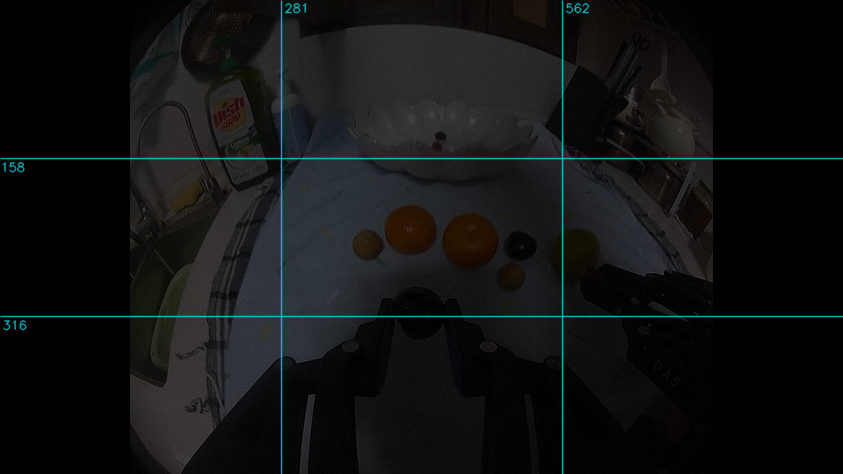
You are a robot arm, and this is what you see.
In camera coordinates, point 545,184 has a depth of 29 cm.
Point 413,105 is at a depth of 39 cm.
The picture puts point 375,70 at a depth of 33 cm.
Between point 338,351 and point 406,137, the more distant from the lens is point 406,137.
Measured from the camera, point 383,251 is 20 cm away.
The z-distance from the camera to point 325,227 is 22 cm.
